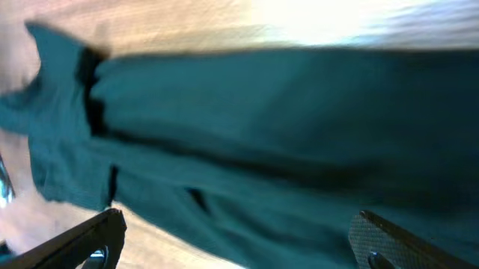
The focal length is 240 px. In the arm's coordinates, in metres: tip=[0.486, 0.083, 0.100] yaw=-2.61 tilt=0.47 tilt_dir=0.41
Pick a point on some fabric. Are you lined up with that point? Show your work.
Fabric: at (284, 112)
Spot straight below the gripper: (299, 138)
Gap right in the picture ~ -0.013 m
Gap up in the picture ~ 0.018 m
Picture right, in the arm's axes = (cos(yaw), sin(yaw)) = (cos(-2.61), sin(-2.61)) = (-0.862, -0.507)
Picture up, in the arm's axes = (-sin(yaw), cos(yaw)) = (0.507, -0.862)
Move = gap right * picture right + gap up * picture up = -0.013 * (-0.862, -0.507) + 0.018 * (0.507, -0.862) = (0.020, -0.009) m
Target = tip + move = (0.486, 0.083) + (0.020, -0.009) = (0.506, 0.074) m
Distance to move = sqrt(0.020**2 + (-0.009)**2) = 0.022 m
Lined up (within 0.02 m)? 0.022 >= 0.02, so no
